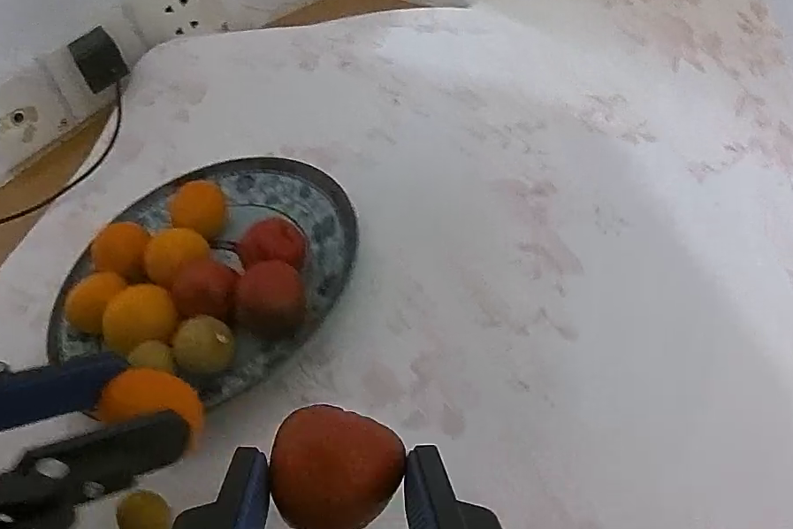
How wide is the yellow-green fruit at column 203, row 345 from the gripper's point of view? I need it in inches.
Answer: 1.1 inches.
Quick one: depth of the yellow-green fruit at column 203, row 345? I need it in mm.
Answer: 224 millimetres.
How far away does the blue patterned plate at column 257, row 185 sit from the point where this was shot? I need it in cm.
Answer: 30.8 centimetres.
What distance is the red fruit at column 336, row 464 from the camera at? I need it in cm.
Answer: 11.0 centimetres.
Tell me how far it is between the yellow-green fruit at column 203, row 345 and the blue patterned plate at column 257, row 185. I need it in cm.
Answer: 12.4 centimetres.
